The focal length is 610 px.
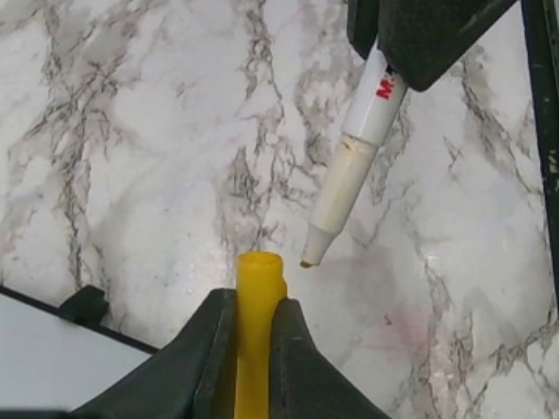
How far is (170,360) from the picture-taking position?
10.0cm

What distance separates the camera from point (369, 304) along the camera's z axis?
15.08 inches

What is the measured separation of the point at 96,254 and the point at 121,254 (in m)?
0.016

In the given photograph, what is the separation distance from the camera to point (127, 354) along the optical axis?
336 millimetres

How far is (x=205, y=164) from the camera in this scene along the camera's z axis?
426 millimetres

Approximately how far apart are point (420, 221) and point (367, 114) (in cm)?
29.6

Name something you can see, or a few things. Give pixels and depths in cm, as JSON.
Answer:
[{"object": "small yellow cap", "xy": [261, 299], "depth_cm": 13.9}]

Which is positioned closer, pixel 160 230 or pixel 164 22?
pixel 160 230

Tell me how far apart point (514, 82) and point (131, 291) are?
313 mm

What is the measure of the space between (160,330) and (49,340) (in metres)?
0.068

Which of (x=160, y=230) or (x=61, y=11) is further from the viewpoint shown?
(x=61, y=11)

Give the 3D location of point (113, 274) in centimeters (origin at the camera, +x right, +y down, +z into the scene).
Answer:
(-10.7, 4.2, 39.1)

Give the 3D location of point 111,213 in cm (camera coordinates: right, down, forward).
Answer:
(-11.2, 0.3, 41.0)

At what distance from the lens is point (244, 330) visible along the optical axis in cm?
14.0

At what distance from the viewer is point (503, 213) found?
1.347 feet

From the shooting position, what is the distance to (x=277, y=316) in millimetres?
130

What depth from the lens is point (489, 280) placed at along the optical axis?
39.0cm

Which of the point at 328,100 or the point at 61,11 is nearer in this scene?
the point at 328,100
